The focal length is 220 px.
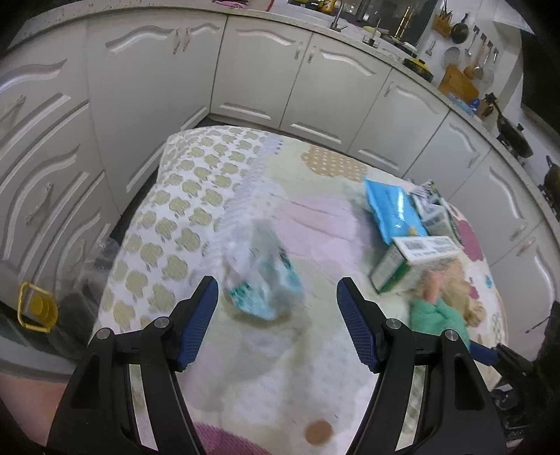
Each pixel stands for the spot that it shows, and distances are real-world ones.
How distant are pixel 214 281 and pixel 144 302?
65mm

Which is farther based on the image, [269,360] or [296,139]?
[296,139]

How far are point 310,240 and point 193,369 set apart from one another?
0.481ft

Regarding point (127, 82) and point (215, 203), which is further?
point (127, 82)

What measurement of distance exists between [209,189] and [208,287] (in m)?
0.125

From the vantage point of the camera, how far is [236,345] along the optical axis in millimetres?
129

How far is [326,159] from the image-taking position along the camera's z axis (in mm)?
291

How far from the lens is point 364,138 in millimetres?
1188

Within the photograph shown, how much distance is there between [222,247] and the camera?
169 mm

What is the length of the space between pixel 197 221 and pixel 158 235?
3.7 cm

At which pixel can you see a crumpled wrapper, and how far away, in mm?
[261,277], 143 mm

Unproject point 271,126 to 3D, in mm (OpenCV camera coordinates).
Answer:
(-37, -631, 1221)

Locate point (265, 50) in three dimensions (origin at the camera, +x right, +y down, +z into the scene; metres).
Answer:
(-0.061, -0.936, 0.842)

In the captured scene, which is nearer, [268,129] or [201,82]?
[201,82]

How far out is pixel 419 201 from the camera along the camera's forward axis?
0.692 ft

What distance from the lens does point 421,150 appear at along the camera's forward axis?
113.5 cm

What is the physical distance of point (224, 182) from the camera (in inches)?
8.35

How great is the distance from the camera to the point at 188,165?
8.36 inches
